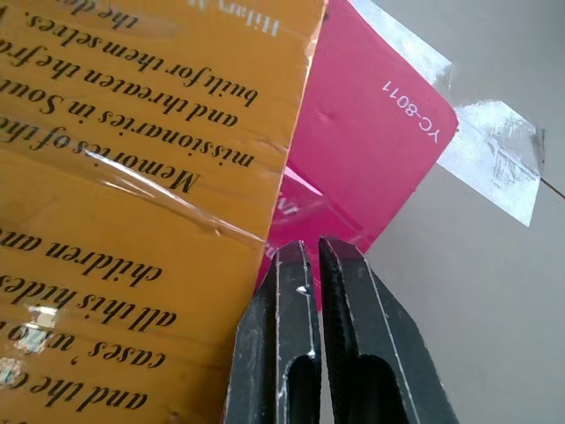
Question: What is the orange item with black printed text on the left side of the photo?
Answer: Apparently a book cover

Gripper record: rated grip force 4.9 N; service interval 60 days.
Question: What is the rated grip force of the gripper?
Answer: The rated grip force of the gripper is 4.9 N.

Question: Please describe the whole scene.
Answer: A dark two-fingered gripper reaches in from the bottom of the view, above a pale grey surface. On the left lies a glossy orange item covered in upside-down black text, which overlaps a bright pink item with rounded corners. Pieces of shiny, silvery tape are stuck to the surface at the upper right.

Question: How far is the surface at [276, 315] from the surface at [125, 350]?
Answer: 3.6cm

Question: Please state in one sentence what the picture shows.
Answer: The picture shows a dark gripper over a pale surface, beside an orange item with printed text that overlaps a pink item.

